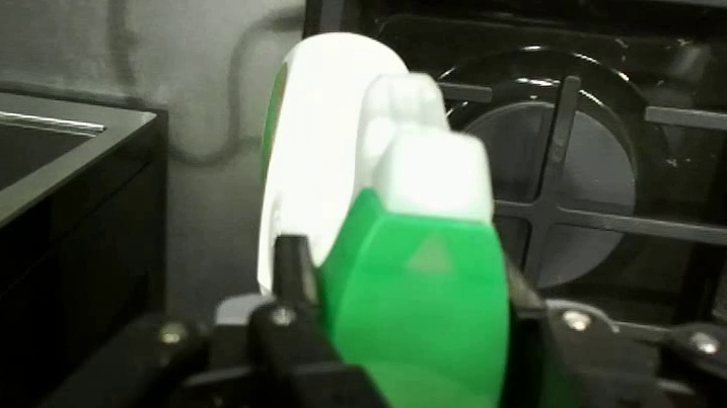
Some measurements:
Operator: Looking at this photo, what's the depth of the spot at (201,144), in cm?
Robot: Approximately 50.9 centimeters.
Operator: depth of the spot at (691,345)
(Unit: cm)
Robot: It's about 13.0 centimeters away.
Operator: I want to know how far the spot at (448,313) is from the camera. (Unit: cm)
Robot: Roughly 13.5 centimeters.
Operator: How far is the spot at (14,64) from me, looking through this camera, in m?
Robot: About 0.491 meters.
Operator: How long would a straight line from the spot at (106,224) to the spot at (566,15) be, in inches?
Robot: About 11.3 inches apart.
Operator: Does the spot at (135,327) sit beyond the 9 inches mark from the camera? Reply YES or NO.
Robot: NO
